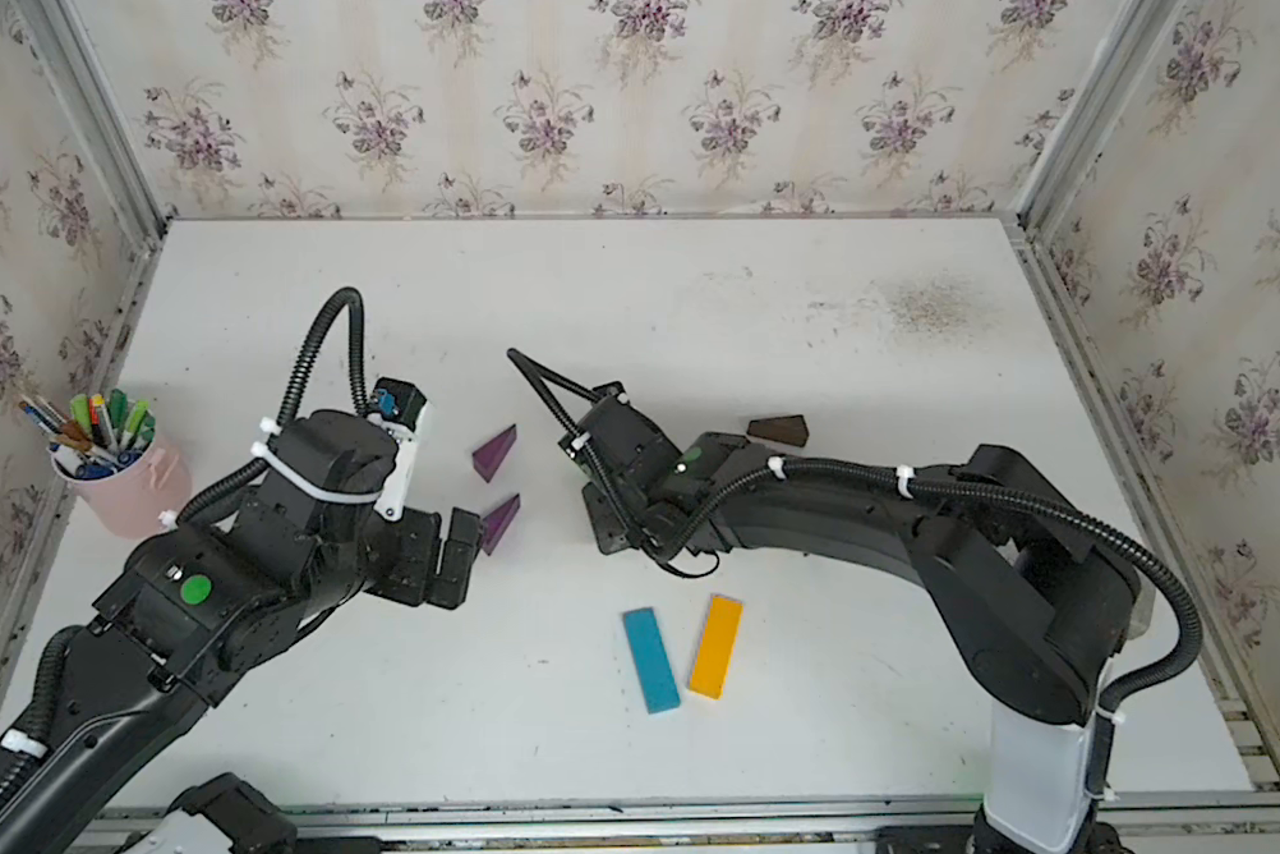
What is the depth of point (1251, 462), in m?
0.917
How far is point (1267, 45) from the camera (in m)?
0.888
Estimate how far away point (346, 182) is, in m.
1.208
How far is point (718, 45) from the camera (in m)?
1.092
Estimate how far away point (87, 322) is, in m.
1.114
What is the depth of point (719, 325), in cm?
112.0
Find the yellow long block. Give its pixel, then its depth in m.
(714, 650), 0.869 m
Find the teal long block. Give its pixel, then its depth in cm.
(643, 630), 86.7 cm
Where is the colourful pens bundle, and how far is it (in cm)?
(105, 435), 89.9 cm
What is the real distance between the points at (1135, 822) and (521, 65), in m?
0.947
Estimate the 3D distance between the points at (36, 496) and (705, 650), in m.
0.723
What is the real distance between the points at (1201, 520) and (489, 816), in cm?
79.1
